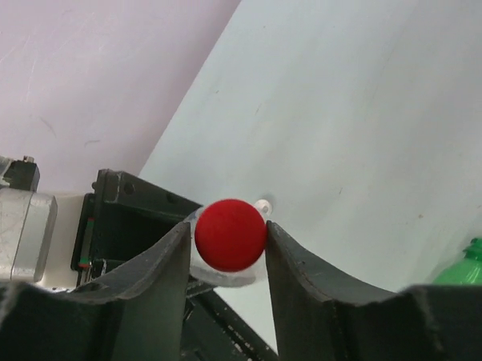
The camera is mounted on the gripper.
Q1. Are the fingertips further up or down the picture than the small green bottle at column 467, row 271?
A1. up

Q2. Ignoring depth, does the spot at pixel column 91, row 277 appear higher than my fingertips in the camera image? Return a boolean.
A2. false

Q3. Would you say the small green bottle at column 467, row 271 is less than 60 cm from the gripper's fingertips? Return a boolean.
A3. true

